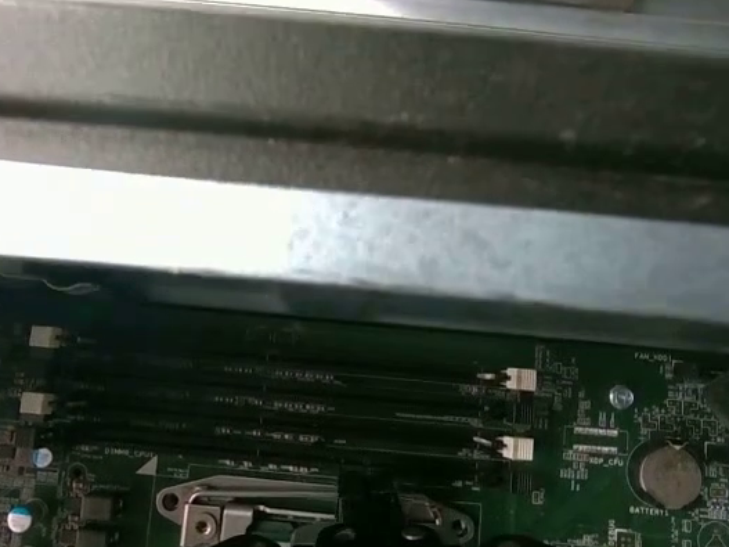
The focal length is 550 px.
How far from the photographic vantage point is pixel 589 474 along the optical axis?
7.22 inches

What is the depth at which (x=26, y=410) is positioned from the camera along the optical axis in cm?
15.7

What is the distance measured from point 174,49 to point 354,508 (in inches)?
4.58

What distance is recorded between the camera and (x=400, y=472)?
0.177m

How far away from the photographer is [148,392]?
176 millimetres

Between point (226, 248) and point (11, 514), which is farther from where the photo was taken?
point (11, 514)

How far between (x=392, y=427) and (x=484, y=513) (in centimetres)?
4.1

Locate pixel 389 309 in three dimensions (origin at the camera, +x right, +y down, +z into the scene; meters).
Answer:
(0.007, 0.011, 0.167)

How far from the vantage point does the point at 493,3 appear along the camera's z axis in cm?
23.3

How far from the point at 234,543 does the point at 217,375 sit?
3.26 inches

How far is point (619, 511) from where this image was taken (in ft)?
0.597

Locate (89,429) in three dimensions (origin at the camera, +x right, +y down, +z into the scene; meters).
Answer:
(-0.090, 0.051, 0.172)

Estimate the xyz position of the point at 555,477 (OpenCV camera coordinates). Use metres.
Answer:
(0.063, 0.067, 0.182)

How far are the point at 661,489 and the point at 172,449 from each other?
0.158 meters

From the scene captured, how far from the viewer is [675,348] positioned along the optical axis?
0.630 feet

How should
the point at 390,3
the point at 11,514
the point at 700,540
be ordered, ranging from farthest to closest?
the point at 390,3
the point at 700,540
the point at 11,514

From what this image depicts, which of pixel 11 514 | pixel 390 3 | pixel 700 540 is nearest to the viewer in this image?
pixel 11 514

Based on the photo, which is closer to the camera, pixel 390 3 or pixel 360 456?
pixel 360 456

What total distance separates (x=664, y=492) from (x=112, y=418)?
180 mm

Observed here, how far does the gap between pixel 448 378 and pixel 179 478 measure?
9.4cm

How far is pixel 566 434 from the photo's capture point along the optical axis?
0.185 metres

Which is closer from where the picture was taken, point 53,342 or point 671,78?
point 671,78

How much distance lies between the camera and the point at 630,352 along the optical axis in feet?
0.626
